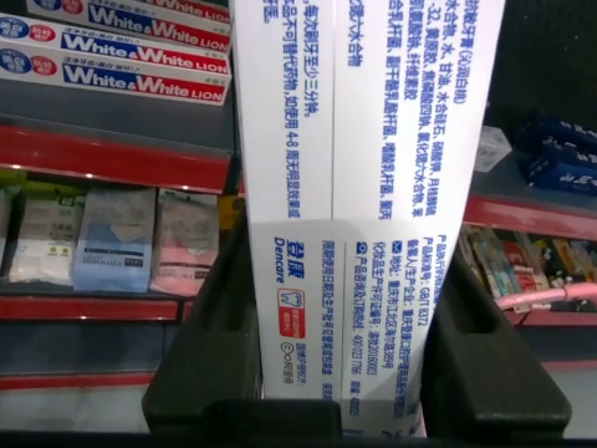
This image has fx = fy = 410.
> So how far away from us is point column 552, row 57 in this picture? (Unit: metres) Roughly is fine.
0.84
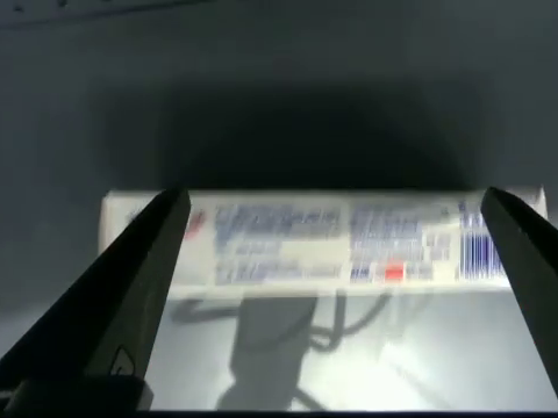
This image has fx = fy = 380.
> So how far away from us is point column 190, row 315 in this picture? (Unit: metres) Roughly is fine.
0.23
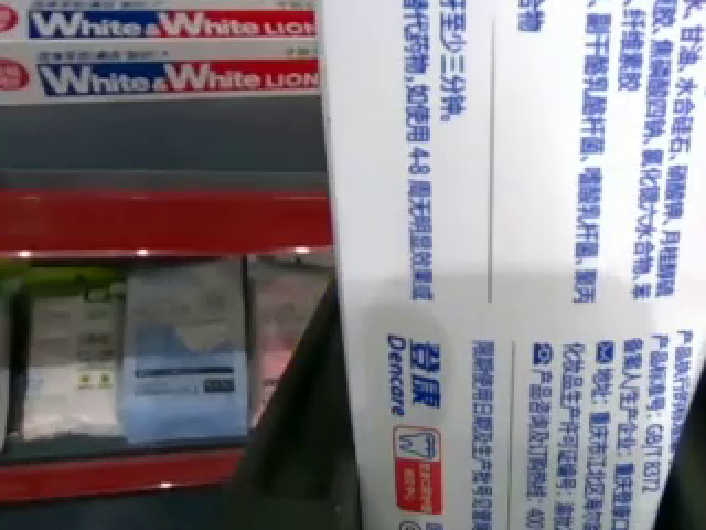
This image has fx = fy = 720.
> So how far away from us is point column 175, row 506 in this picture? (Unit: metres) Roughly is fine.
1.10
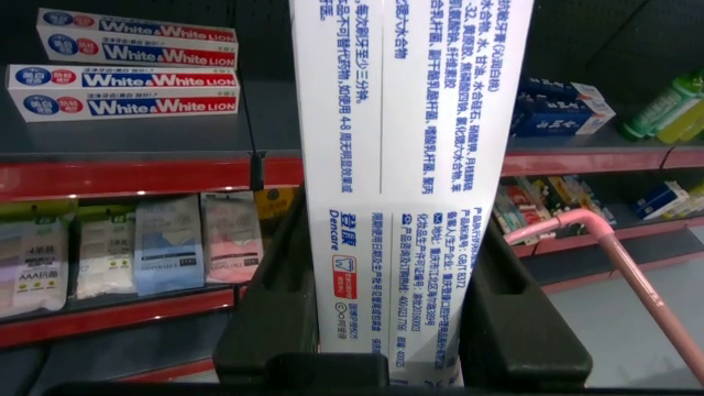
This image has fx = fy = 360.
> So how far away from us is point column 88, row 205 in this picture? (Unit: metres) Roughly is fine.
0.75
